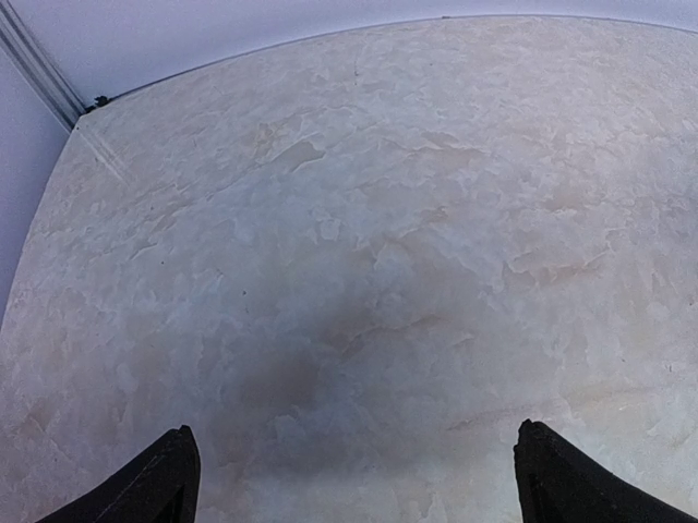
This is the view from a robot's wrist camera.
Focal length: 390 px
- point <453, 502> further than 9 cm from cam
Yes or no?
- Yes.
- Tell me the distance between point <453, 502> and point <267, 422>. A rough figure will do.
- 11 cm.
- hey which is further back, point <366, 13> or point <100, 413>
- Point <366, 13>.
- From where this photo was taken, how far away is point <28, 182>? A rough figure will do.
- 38 cm.
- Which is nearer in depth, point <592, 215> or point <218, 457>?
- Point <218, 457>.
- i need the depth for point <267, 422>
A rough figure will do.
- 21 cm.
